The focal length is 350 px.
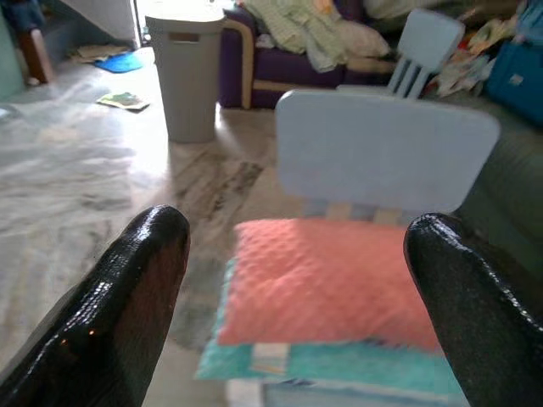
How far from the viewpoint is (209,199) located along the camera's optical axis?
51.77 inches

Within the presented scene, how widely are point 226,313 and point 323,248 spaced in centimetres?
17.5

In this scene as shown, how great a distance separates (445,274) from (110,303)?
0.237 ft

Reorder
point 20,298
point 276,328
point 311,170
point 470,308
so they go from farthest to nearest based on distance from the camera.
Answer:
point 20,298 → point 311,170 → point 276,328 → point 470,308

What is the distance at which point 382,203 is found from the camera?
638 mm

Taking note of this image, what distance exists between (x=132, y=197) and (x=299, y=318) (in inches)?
39.66

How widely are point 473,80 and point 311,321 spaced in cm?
123.1

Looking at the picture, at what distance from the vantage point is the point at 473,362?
0.237 feet

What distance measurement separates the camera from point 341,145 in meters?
0.590

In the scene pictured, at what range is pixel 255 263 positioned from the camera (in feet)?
1.732

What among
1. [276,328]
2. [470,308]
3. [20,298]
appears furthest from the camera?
[20,298]

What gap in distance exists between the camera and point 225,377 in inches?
19.41

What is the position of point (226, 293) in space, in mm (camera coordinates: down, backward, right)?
(135, -516, -75)

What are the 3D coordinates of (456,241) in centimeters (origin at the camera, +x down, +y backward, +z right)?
(0.9, -8.0, 4.1)

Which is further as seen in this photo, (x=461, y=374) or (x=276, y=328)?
(x=276, y=328)

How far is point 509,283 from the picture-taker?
0.213 feet

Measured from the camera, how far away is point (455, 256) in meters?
0.078

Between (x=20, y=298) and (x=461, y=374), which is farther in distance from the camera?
(x=20, y=298)

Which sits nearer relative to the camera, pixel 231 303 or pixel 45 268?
pixel 231 303

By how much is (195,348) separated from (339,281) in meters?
0.548

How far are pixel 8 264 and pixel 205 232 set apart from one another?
22.60 inches

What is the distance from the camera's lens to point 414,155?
59.7 cm

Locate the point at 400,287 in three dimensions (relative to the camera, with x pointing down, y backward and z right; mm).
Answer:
(119, -488, 175)
